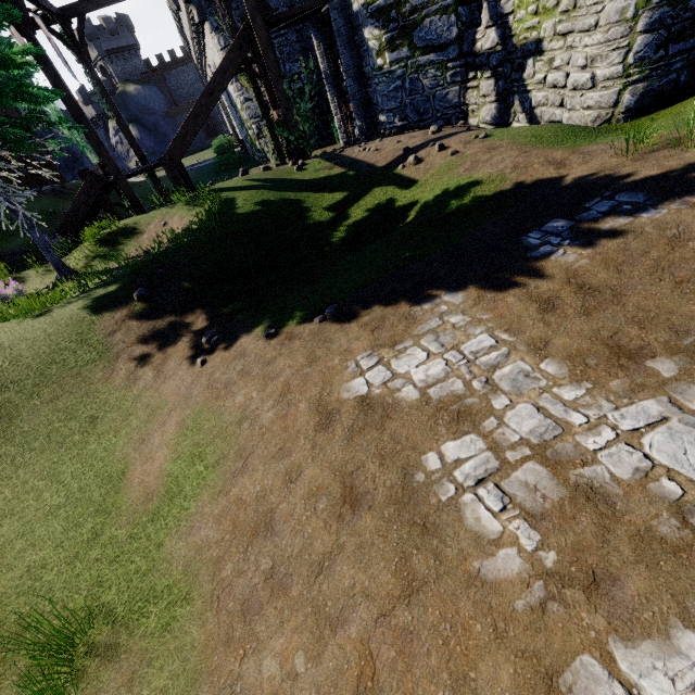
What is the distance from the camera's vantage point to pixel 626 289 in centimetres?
368

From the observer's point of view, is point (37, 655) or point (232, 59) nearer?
point (37, 655)

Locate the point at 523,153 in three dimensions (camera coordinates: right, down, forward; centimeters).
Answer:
(351, -385, 691)

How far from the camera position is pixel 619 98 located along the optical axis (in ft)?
23.7

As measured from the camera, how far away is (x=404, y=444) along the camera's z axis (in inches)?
125

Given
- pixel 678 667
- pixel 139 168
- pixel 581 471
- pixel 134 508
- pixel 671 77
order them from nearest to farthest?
pixel 678 667 → pixel 581 471 → pixel 134 508 → pixel 671 77 → pixel 139 168

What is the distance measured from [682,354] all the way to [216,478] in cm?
454

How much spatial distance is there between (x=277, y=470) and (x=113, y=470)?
98.6 inches

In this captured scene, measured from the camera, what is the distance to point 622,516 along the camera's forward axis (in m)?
2.24

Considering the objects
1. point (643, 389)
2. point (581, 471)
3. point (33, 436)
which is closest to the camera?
point (581, 471)

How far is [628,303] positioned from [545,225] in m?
1.96

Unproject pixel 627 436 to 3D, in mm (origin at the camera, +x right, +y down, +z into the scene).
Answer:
(2101, 665, 2611)

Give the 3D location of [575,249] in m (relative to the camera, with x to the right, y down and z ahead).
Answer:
(2.88, -1.24, 4.40)

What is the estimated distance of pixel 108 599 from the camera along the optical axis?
125 inches

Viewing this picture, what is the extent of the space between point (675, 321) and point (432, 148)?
7.49m

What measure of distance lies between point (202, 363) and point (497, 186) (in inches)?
242

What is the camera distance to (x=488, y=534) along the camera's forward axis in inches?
94.7

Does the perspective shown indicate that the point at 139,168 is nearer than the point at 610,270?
No

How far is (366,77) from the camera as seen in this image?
1316cm

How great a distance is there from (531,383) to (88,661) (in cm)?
443

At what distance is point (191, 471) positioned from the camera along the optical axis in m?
3.94

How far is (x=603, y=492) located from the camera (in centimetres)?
238

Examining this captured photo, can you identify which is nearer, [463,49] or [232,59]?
[463,49]
